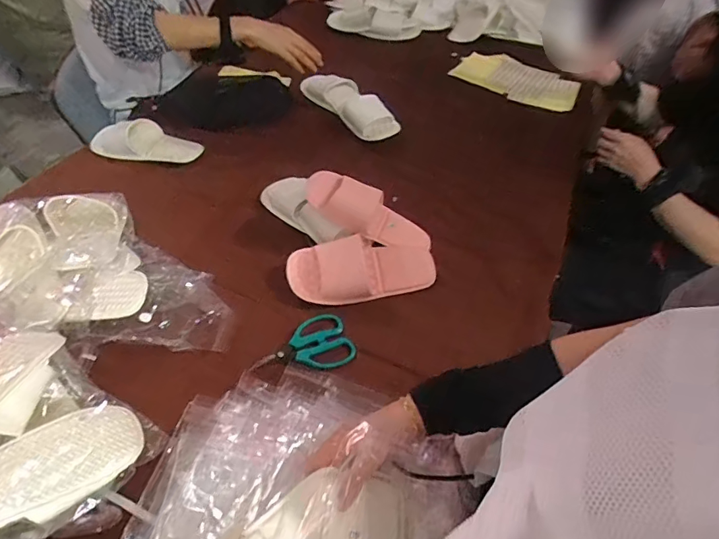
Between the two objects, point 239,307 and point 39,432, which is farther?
point 239,307

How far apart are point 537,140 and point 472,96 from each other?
0.21 m

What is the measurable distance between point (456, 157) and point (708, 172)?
1.821ft

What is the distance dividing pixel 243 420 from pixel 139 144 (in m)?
0.66

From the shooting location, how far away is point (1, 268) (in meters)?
0.66

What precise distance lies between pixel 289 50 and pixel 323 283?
23.48 inches

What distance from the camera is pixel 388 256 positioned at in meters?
0.76

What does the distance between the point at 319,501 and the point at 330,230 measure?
42.4cm

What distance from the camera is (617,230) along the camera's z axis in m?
1.07

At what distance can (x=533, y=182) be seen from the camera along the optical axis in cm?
114.0

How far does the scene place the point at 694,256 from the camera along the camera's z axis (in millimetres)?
1013

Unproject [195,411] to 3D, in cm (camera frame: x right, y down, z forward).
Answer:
(-19.2, 16.6, 53.3)

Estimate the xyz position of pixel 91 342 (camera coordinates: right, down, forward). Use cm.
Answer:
(-36.6, 10.0, 62.2)

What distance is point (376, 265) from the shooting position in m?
0.75

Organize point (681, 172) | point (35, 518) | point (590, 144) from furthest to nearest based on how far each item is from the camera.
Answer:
1. point (590, 144)
2. point (681, 172)
3. point (35, 518)

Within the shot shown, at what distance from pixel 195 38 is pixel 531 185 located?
0.85 meters

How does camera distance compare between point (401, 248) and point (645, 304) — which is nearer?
point (401, 248)

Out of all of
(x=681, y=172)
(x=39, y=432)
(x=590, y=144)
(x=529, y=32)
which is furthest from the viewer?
(x=529, y=32)

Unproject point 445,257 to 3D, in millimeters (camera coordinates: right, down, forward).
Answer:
(145, -21, 766)

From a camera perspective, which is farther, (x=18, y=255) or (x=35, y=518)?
(x=18, y=255)

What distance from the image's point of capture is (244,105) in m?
1.03

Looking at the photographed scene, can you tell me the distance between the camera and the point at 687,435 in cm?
19.0

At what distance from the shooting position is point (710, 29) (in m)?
1.36
